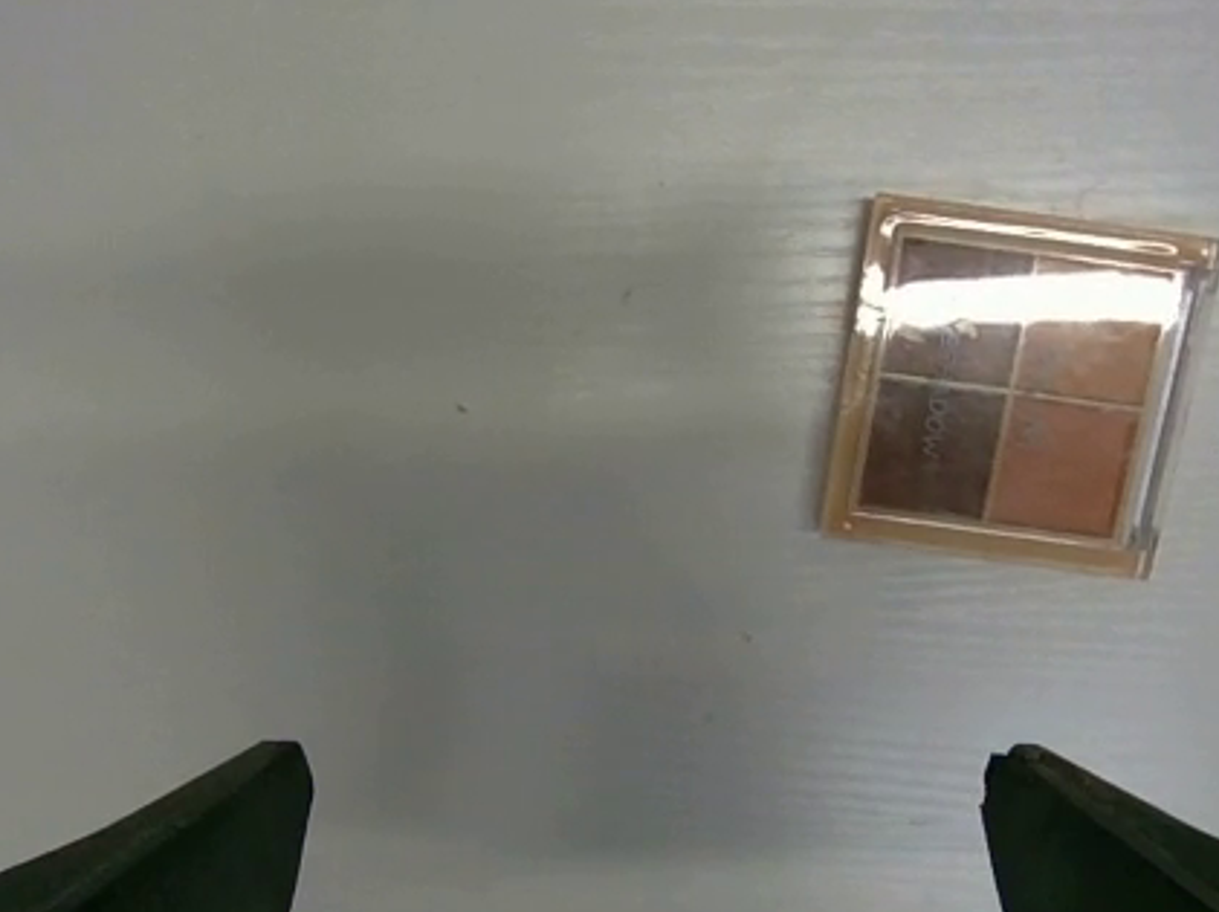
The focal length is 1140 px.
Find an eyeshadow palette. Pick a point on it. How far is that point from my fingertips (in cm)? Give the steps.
Where the fingertips would meet: at (642, 764), depth ≈ 14.9 cm
Eyeshadow palette: at (1020, 345), depth ≈ 22.4 cm
Forward = object depth - fingertip depth = 22.4 - 14.9 = 7.5 cm
Right of the fingertips ≈ 7.3 cm
Down from the fingertips ≈ -7.1 cm
Total distance = √(forward² + right² + down²) = √(7.5² + 7.3² + (-7.1)²) = 12.6 cm
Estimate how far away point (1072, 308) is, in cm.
22.2
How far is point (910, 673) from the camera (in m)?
0.247
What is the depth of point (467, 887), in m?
0.266
